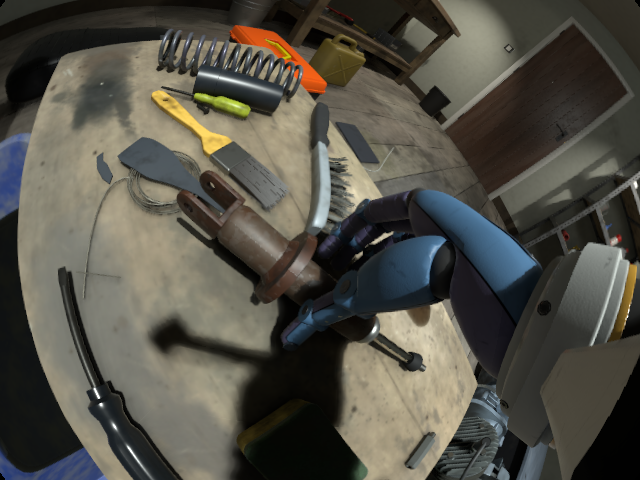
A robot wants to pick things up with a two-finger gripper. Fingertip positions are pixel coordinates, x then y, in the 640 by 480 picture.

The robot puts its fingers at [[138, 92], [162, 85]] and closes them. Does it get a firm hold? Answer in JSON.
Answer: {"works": false, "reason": "misses"}

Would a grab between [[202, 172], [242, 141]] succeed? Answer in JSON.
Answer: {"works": true}

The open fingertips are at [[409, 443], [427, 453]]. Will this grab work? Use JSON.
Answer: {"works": true}

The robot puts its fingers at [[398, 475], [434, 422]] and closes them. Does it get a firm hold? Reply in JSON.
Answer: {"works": true}

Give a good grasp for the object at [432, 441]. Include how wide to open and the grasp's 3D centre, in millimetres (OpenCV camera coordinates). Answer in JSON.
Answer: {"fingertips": [[401, 474], [433, 424]], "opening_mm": 78, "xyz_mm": [116, 246, 187]}

